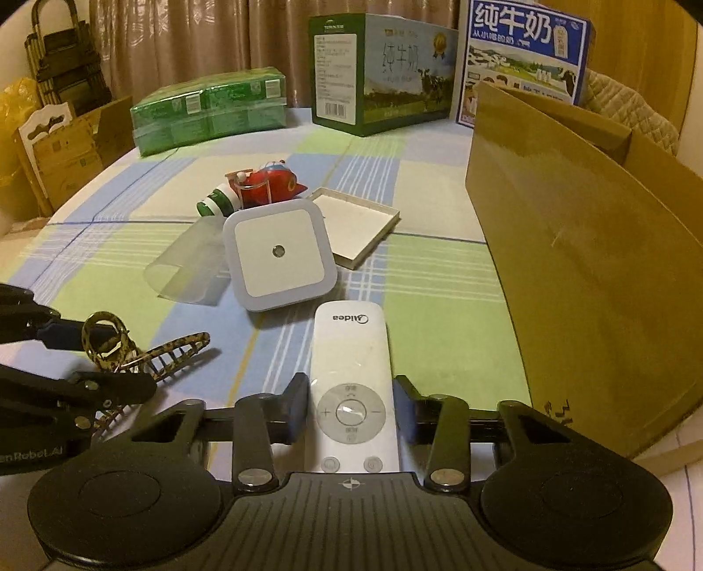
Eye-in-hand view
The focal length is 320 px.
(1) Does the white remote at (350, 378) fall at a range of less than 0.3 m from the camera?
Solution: yes
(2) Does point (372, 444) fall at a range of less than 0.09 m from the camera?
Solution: no
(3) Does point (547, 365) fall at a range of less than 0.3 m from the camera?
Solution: yes
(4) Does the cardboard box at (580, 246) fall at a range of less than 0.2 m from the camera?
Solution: yes
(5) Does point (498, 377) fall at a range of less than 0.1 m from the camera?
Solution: no
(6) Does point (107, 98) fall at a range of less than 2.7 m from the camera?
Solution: yes
